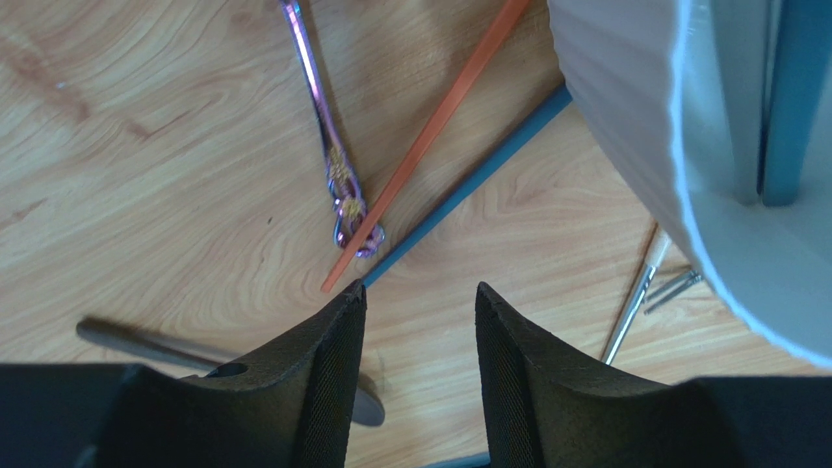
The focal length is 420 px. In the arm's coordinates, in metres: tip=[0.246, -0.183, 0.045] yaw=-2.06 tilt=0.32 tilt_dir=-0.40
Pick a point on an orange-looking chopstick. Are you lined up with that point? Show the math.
Orange-looking chopstick: pixel (452, 104)
Spot straight below the gripper: (423, 240)
Offset right in the picture ≈ 0.009 m
Offset up in the picture ≈ 0.057 m
Picture right, in the arm's axes = (cos(yaw), sin(yaw)) = (cos(-2.06), sin(-2.06)) = (-0.470, -0.883)
Picture up, in the arm's axes = (-sin(yaw), cos(yaw)) = (0.883, -0.470)
Move = offset right * picture right + offset up * picture up = 0.009 * (-0.470, -0.883) + 0.057 * (0.883, -0.470) = (0.046, -0.035) m
Target = tip + move = (0.246, -0.183) + (0.046, -0.035) = (0.292, -0.218) m
Length of the move = sqrt(0.046^2 + (-0.035)^2) = 0.058 m
Lined up (within 0.02 m)? 0.058 >= 0.02, so no
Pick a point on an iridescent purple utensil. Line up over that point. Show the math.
Iridescent purple utensil: pixel (345, 190)
Spot straight below the gripper: (423, 240)
Offset right in the picture ≈ -0.031 m
Offset up in the picture ≈ 0.023 m
Picture right, in the arm's axes = (cos(yaw), sin(yaw)) = (cos(-2.06), sin(-2.06)) = (-0.470, -0.883)
Picture up, in the arm's axes = (-sin(yaw), cos(yaw)) = (0.883, -0.470)
Move = offset right * picture right + offset up * picture up = -0.031 * (-0.470, -0.883) + 0.023 * (0.883, -0.470) = (0.035, 0.017) m
Target = tip + move = (0.246, -0.183) + (0.035, 0.017) = (0.281, -0.166) m
Length of the move = sqrt(0.035^2 + 0.017^2) = 0.039 m
Already lined up (within 0.02 m)? 0.039 >= 0.02, so no
